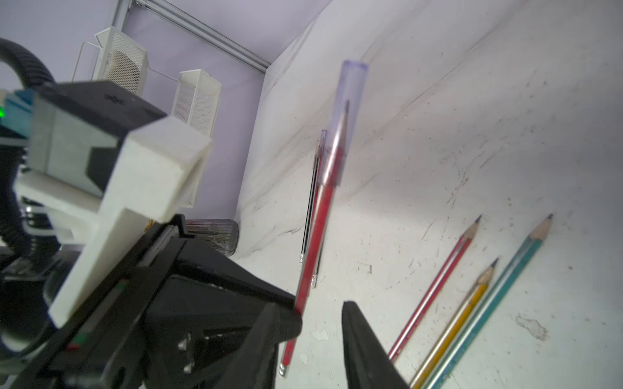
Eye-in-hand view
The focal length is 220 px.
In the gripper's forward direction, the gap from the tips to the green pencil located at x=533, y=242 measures 2.0 inches.
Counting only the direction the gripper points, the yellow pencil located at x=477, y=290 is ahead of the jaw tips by 1.9 inches.
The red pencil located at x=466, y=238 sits 5.7 inches from the gripper's fingertips.
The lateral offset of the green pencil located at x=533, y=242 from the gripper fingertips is 5.7 inches to the right.
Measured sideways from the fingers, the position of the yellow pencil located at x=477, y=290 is 4.8 inches to the right.
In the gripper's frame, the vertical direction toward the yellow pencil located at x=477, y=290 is down.
